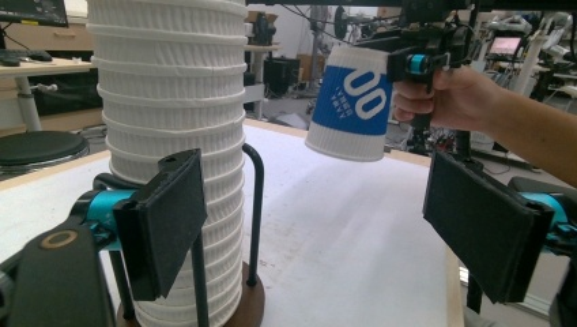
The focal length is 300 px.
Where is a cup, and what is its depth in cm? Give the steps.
Position in the image: (353, 102)
Opposite edges: (342, 159), (361, 50)
Size in the image = √((361 − 342)² + (159 − 50)²) = 111 px
Real size ≈ 9.1 cm
Distance = focal length × real size / size in the image = 300 × 9.1 / 111 = 24.6 cm
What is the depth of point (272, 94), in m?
4.03
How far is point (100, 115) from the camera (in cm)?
252.5
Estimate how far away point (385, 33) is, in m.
0.32
